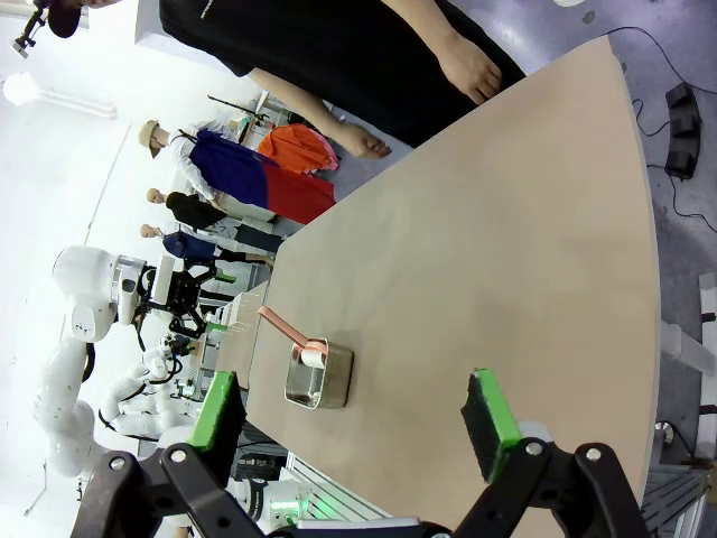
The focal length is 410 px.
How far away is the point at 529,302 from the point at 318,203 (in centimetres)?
237.3

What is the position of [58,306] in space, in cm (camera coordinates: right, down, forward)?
(-329.5, 32.6, 355.9)

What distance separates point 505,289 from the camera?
0.437 metres

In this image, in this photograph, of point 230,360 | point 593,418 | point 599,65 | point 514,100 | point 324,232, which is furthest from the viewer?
point 230,360

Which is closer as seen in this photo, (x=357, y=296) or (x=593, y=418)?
(x=593, y=418)

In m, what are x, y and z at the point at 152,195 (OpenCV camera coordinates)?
(-2.155, -0.843, 3.780)

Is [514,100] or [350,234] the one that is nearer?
[514,100]

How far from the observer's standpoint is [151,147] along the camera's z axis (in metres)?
2.232

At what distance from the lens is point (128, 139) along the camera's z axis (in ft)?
13.505

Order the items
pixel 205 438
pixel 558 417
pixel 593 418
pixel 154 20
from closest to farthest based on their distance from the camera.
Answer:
1. pixel 205 438
2. pixel 593 418
3. pixel 558 417
4. pixel 154 20

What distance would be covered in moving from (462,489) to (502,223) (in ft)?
1.032

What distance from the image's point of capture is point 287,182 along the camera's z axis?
8.353 feet

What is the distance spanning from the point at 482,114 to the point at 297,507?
1051 mm

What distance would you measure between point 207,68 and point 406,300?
401.2 centimetres

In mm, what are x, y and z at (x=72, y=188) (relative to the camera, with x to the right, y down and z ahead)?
(-3282, -1000, 3722)

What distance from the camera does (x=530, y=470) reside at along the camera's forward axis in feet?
0.279

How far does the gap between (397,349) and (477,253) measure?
0.632ft

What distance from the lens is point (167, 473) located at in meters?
0.085

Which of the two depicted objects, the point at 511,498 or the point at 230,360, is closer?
the point at 511,498

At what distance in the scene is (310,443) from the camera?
2.478 ft

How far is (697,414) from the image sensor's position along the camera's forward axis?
2.489 feet

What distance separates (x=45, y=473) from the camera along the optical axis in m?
3.121

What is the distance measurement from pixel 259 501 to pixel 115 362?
384.2cm
